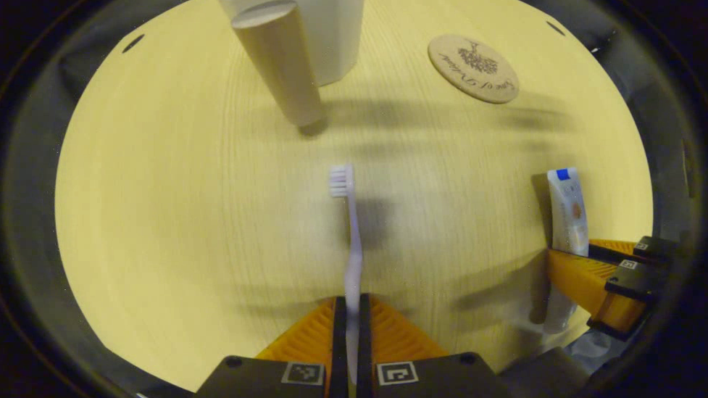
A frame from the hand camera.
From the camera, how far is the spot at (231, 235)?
13.0 cm
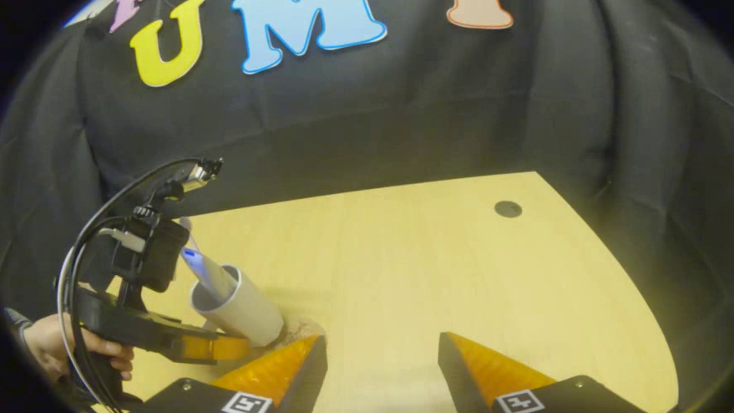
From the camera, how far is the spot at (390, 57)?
45.5 cm
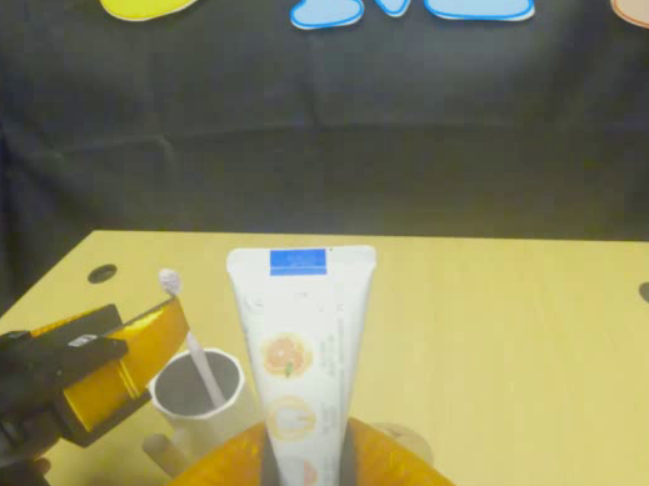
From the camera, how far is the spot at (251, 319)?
9.3 cm
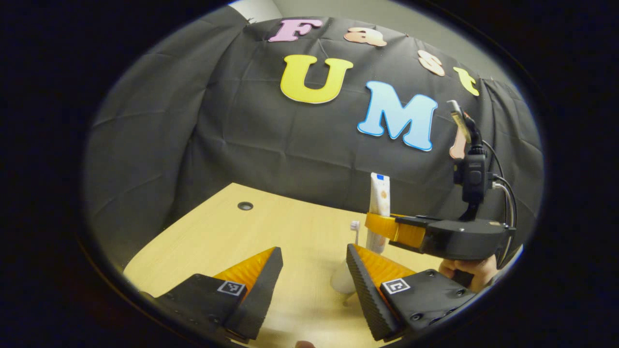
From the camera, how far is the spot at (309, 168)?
74.7 cm
